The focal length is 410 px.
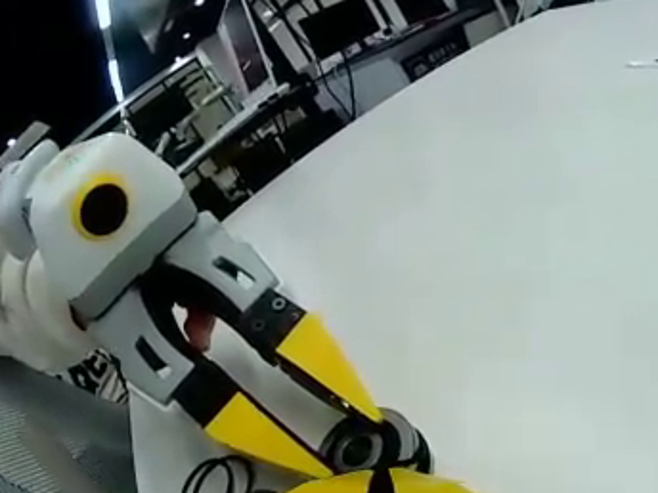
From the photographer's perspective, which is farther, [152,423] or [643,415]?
[152,423]

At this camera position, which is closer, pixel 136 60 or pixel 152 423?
pixel 152 423

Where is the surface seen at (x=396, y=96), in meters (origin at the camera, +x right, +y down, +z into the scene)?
(0.120, -0.279, 0.706)

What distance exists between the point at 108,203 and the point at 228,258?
5.6 centimetres

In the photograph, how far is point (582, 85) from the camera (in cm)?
33.2

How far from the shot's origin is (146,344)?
0.154 metres

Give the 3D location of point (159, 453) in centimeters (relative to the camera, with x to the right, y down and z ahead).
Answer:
(-11.6, 13.4, 22.7)

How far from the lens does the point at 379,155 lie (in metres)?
0.453

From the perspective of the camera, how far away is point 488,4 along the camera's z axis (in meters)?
2.104

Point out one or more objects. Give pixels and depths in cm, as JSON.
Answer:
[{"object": "held wheel", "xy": [366, 442], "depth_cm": 13.2}]

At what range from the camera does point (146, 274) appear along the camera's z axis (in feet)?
0.532

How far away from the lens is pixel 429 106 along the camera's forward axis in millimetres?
530

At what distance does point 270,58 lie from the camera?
2.346ft

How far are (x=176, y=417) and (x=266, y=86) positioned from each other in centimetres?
68.5

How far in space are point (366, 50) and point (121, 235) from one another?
2.587 m

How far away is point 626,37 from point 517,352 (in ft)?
1.774

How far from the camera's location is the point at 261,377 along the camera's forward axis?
0.771 ft

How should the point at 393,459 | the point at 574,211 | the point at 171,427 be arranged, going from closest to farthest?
1. the point at 393,459
2. the point at 574,211
3. the point at 171,427
